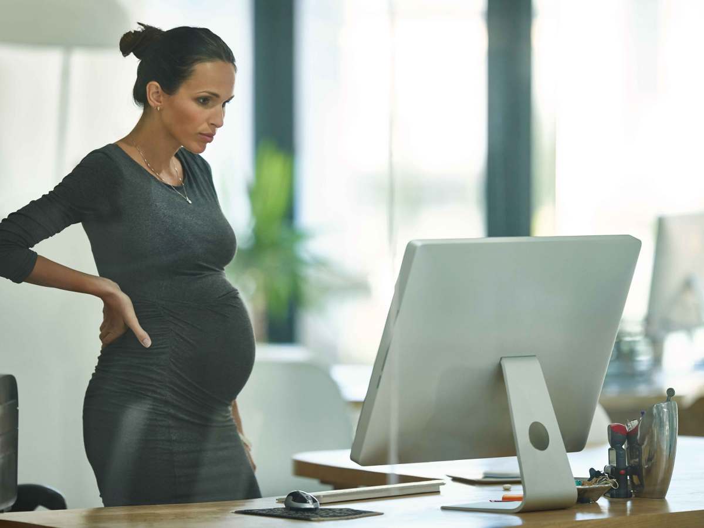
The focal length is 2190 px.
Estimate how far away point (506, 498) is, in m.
4.073
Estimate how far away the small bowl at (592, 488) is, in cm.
405.0
